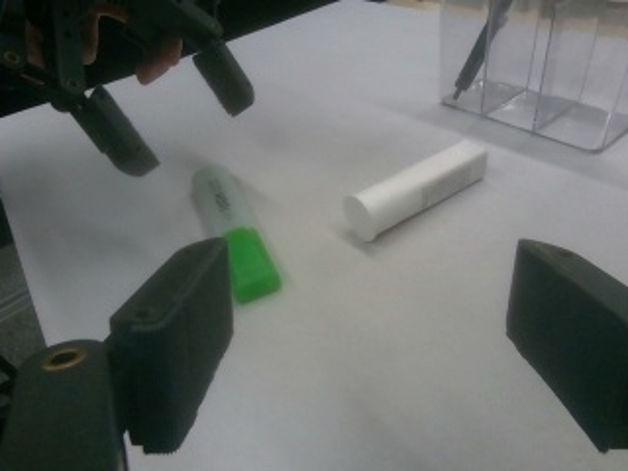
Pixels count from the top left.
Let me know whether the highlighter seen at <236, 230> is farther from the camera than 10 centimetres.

yes

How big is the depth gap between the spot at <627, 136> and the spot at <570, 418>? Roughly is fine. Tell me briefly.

Roughly 12 centimetres.

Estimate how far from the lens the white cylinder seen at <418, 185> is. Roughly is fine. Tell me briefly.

Close to 23 centimetres.

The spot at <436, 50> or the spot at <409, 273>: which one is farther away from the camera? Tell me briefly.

The spot at <436, 50>, it's more distant.

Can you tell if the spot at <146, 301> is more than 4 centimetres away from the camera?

yes

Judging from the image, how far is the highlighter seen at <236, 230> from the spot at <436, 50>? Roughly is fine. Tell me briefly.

They're about 31 centimetres apart.

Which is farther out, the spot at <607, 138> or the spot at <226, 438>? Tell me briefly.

The spot at <607, 138> is more distant.

